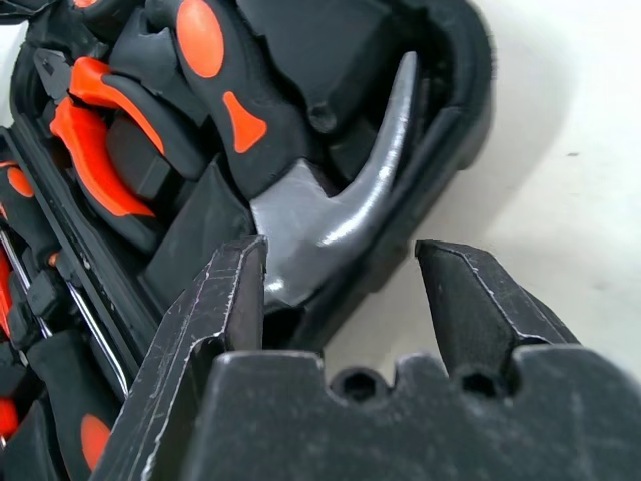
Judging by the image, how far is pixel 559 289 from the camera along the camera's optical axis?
0.106m

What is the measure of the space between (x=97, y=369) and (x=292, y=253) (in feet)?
0.368

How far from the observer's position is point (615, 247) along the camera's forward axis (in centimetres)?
10.3

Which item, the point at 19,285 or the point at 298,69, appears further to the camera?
the point at 19,285

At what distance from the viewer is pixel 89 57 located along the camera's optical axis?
186 millimetres

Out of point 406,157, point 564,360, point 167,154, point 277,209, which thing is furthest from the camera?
point 167,154

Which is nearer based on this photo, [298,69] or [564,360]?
[564,360]

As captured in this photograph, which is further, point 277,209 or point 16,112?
point 16,112

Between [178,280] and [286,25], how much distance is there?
9.5 cm

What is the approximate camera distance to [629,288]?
3.92 inches

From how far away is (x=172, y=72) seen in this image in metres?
0.154

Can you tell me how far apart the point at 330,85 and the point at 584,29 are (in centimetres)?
7.7

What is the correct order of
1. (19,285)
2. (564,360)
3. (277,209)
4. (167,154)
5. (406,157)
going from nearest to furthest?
(564,360)
(406,157)
(277,209)
(167,154)
(19,285)

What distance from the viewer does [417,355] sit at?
0.205ft

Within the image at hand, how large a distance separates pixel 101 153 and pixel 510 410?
0.604ft

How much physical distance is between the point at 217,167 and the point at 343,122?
0.158 feet

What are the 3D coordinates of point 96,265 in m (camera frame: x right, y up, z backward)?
(-0.090, -0.010, -0.162)

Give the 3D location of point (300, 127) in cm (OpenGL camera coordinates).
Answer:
(-0.4, 3.4, -12.1)

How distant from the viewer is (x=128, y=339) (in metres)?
0.152

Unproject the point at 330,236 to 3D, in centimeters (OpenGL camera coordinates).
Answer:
(0.4, 0.1, -10.6)

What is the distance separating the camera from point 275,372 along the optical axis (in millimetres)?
59

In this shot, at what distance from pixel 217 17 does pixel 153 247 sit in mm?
87

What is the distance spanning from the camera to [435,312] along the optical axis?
0.110m
